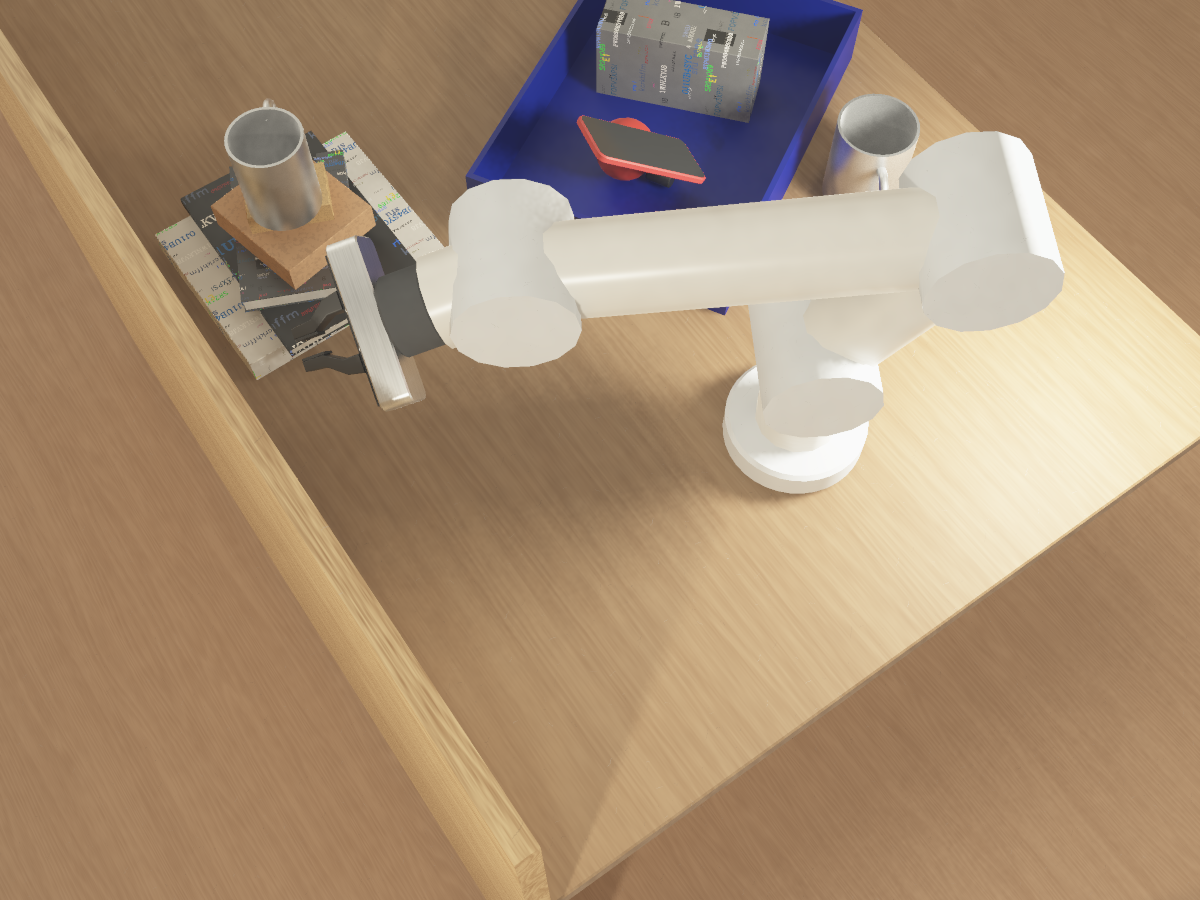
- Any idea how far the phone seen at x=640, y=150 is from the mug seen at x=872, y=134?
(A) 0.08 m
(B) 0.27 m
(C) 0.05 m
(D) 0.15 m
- (B)
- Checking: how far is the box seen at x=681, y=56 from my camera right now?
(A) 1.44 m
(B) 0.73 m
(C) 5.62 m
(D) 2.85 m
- (A)
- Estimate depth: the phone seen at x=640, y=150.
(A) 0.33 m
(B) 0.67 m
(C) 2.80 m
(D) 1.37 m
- (D)
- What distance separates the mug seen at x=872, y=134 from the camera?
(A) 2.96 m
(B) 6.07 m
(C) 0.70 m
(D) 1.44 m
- (D)
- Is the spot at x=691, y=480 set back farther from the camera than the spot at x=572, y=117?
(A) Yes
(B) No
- (B)
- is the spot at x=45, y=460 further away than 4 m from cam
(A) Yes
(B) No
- (B)
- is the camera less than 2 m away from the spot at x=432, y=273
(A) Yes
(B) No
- (A)
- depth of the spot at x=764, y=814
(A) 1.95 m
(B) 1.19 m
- (A)
